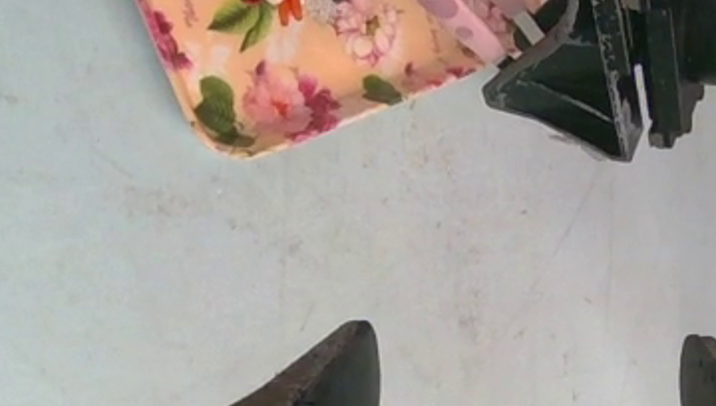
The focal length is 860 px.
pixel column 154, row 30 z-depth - 36 cm.
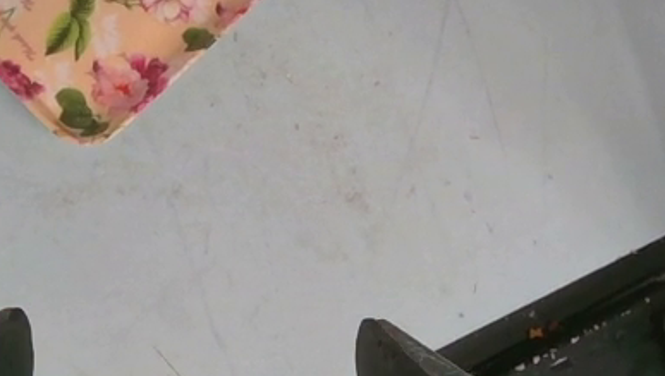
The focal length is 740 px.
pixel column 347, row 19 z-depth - 46 cm.
